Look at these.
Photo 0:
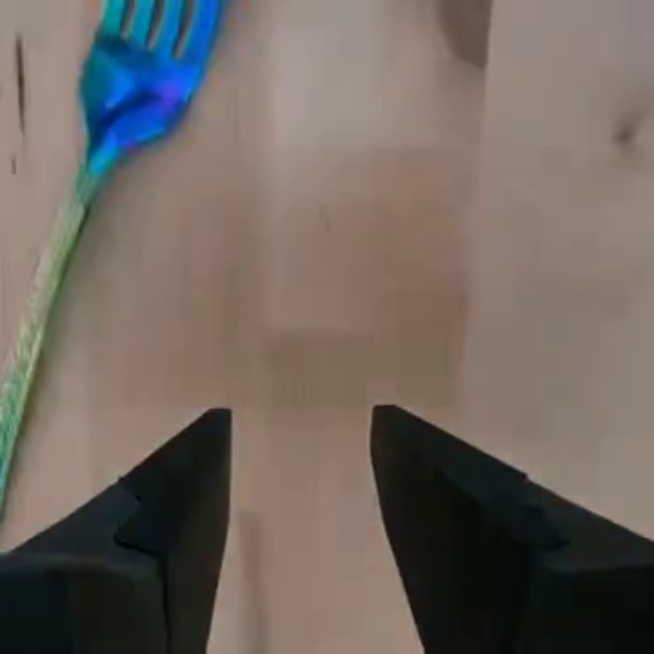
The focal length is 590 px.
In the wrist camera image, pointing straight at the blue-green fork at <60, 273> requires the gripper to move up.
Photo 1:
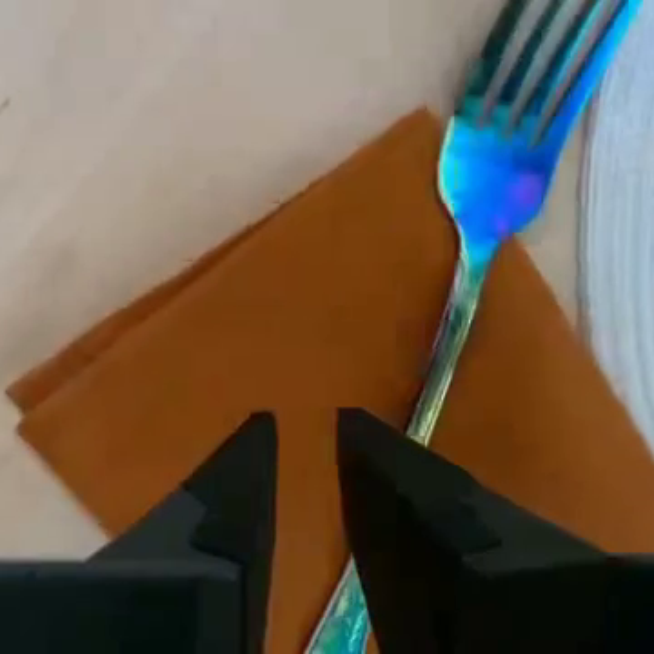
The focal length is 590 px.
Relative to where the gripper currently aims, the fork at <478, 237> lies 3.8 cm right and 3.2 cm up.
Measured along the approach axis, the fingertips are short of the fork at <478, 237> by 2.9 cm.
